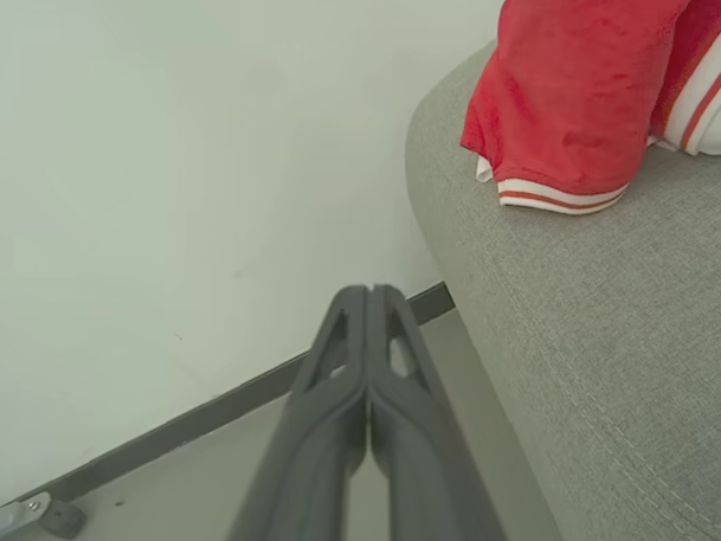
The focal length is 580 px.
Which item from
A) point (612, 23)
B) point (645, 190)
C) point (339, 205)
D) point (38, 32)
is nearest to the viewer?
point (612, 23)

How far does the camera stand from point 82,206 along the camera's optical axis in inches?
26.29

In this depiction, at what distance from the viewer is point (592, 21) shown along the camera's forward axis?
244 mm

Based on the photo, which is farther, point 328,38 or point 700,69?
point 328,38

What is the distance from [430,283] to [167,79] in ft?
1.31

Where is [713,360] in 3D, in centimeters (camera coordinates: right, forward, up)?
(14.2, 22.6, -3.6)

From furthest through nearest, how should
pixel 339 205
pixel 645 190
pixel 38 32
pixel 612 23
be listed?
pixel 339 205 > pixel 38 32 > pixel 645 190 > pixel 612 23

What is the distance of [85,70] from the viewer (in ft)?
1.93

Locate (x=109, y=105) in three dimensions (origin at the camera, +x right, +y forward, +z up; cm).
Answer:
(-25.3, 61.0, 16.7)

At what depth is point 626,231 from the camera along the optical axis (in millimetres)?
284

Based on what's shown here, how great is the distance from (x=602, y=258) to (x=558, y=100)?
0.08 meters

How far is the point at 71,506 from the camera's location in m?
0.86

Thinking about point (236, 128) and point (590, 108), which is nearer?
point (590, 108)

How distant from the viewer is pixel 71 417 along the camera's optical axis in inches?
33.07

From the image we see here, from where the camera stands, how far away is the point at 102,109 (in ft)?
2.00

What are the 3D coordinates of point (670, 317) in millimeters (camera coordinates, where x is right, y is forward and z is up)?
(135, 246, -20)

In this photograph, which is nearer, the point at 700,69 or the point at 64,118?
the point at 700,69

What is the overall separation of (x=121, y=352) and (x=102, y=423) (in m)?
0.14

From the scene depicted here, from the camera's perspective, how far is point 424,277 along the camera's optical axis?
0.78m

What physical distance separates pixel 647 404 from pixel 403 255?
1.752ft

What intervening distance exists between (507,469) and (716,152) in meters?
0.42

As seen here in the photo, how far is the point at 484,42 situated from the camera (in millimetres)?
614

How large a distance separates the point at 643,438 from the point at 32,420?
2.783 ft
